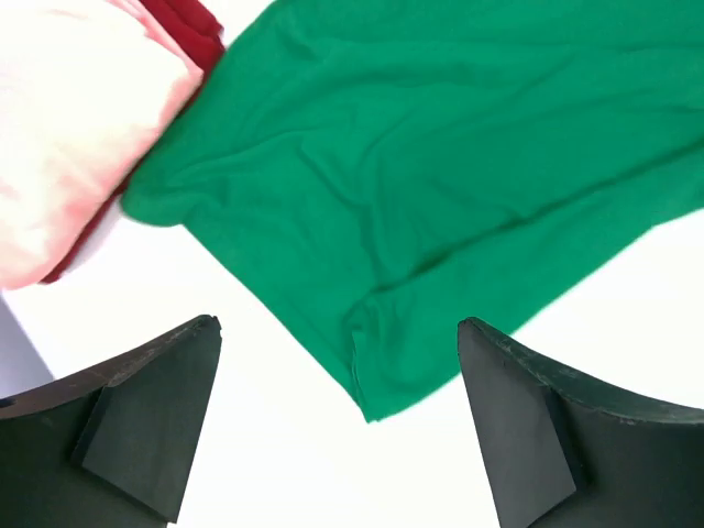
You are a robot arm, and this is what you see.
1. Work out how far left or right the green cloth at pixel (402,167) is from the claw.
4.3 centimeters to the right.
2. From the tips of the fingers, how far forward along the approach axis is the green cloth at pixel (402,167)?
19.1 centimeters.
